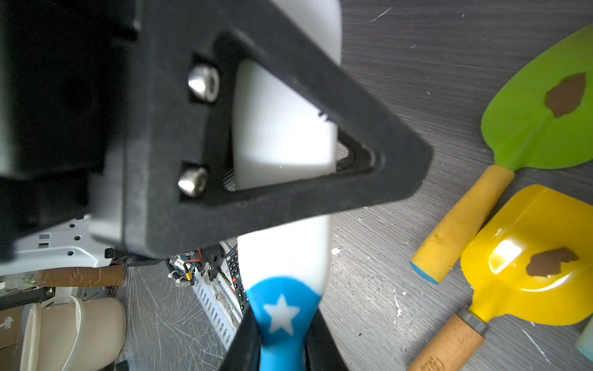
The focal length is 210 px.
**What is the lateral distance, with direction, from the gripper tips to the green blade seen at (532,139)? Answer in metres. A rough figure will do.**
0.19 meters right.

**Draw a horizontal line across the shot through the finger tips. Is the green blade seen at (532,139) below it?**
No.

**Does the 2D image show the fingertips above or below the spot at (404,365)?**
Above.

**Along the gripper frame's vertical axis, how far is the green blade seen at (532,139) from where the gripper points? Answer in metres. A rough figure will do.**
0.05 meters up.

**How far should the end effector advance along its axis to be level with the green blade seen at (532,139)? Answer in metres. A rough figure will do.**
About 0.10 meters.

